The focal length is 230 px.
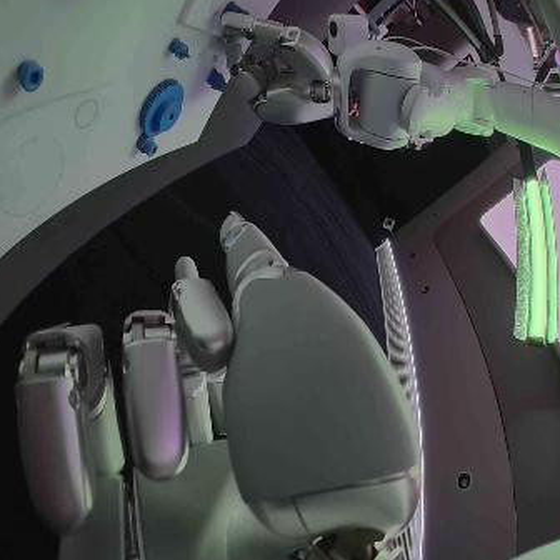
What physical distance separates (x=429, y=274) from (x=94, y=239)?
2.346 m

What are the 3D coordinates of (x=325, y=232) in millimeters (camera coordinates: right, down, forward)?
(384, -318, 1861)

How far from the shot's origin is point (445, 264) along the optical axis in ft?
5.924

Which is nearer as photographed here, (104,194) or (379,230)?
(104,194)

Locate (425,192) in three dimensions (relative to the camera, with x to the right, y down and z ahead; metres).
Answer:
(1.863, -0.908, 2.505)

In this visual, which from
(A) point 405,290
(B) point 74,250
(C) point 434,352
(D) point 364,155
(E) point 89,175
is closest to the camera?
(E) point 89,175

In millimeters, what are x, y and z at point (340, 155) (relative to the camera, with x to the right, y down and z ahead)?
(721, -1149, 2449)

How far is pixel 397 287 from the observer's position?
2.118 meters

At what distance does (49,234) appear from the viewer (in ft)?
0.545

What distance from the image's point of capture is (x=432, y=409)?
3.827ft

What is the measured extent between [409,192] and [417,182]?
151 millimetres

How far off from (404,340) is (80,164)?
1996 millimetres

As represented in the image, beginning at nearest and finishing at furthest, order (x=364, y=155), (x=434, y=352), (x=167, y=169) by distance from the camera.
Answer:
(x=167, y=169) < (x=434, y=352) < (x=364, y=155)

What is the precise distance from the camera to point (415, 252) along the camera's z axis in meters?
2.226

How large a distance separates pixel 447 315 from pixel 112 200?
1.998m

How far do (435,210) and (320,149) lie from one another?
151.2 centimetres

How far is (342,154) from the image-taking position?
8.014 feet

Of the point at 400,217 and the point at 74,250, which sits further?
the point at 400,217

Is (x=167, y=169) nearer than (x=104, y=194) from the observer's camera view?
No

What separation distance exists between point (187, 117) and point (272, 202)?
1.086 meters

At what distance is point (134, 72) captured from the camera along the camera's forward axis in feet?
0.476

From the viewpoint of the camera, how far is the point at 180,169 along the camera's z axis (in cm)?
42.7

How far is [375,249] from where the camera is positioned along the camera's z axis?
2.841 metres
